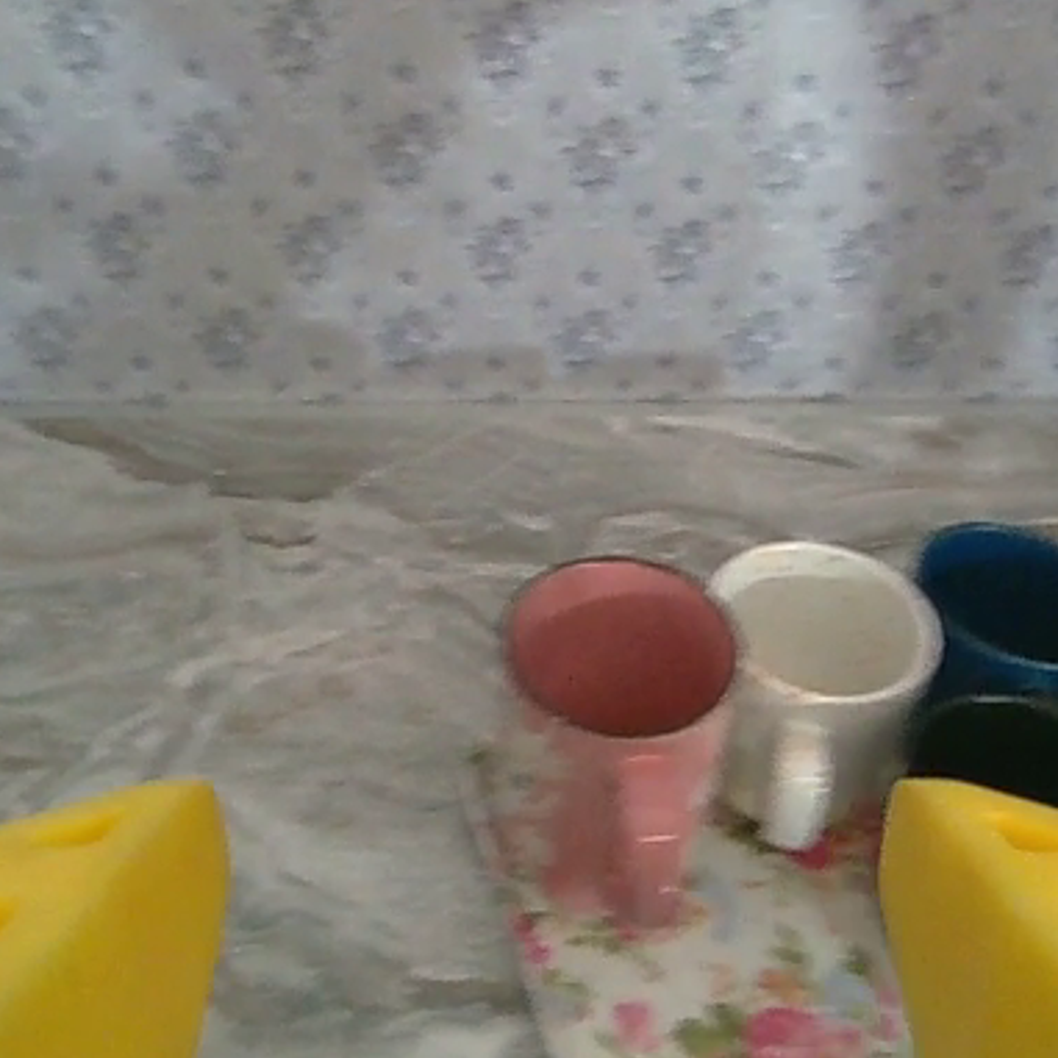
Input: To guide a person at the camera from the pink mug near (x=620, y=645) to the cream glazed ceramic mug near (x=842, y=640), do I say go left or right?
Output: right
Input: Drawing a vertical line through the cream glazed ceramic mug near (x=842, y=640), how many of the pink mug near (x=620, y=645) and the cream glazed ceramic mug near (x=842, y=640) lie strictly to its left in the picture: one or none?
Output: one
